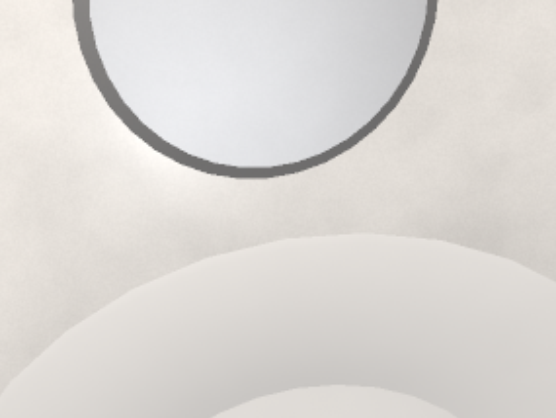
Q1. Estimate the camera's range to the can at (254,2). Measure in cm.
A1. Roughly 17.7 centimetres.

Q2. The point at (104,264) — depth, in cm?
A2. Roughly 22.7 centimetres.

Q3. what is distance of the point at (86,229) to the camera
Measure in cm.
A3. Roughly 22.3 centimetres.

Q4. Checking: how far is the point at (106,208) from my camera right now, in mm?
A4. Roughly 222 millimetres.

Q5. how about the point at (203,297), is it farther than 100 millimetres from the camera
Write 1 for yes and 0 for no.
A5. 1

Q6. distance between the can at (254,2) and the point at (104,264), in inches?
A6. Roughly 3.6 inches.

